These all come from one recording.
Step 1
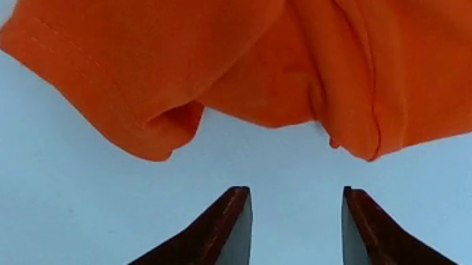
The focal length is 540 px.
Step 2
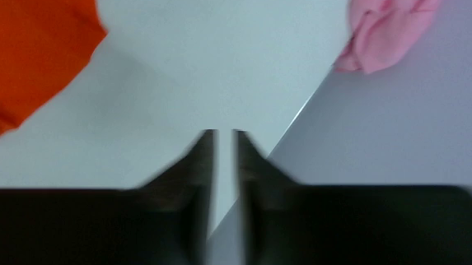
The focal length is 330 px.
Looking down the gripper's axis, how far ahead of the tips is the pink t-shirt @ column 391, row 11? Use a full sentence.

The remaining forward travel before the fingers are even with the pink t-shirt @ column 391, row 11 is 0.241m.

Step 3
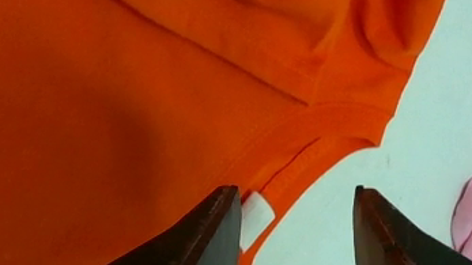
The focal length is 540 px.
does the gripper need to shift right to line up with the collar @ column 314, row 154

yes

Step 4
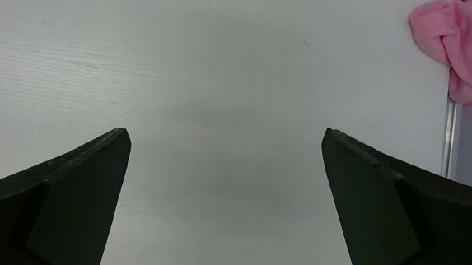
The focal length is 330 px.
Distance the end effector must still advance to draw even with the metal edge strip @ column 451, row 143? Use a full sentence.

The along-axis distance from the fingertips to the metal edge strip @ column 451, row 143 works out to 0.112m.

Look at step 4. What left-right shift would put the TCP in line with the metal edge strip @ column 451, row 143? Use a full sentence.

Compared with the fingertips, the metal edge strip @ column 451, row 143 sits off to the side by 0.253m right.

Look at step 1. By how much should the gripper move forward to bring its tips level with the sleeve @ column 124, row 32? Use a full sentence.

For the fingertips to be even with the sleeve @ column 124, row 32, the arm must advance 0.068m.

